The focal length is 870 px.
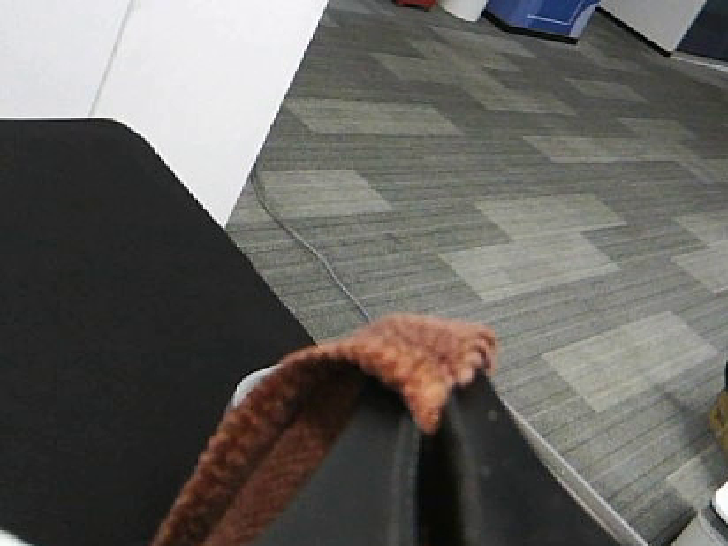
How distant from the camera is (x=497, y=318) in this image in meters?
2.676

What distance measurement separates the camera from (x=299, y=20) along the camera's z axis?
1.403 metres

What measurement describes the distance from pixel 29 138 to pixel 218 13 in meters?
0.326

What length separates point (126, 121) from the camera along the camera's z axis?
4.229ft

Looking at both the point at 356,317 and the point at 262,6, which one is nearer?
the point at 262,6

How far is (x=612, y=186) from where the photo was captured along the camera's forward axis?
4.025 metres

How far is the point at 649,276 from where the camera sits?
133.97 inches

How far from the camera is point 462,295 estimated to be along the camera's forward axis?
2690 mm

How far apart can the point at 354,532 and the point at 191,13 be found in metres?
1.246

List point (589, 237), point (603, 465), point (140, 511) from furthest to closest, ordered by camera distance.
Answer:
point (589, 237)
point (603, 465)
point (140, 511)

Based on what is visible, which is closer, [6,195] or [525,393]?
[6,195]

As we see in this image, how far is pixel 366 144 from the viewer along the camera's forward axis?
3.240 m

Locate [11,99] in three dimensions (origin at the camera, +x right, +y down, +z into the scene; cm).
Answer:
(-44.4, -22.0, 112.5)

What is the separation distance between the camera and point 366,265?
2586mm

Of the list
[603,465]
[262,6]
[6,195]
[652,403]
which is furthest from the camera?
[652,403]

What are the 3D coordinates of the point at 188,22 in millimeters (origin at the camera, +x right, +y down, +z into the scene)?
(-251, -359, 1240)

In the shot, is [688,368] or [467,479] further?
[688,368]

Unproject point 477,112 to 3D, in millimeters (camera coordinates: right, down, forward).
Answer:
(537, -757, 4040)

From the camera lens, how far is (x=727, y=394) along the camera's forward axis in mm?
2728

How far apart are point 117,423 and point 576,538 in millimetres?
808

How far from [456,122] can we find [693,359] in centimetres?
145.2

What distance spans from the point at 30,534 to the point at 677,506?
2010 mm

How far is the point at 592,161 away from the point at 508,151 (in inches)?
23.27
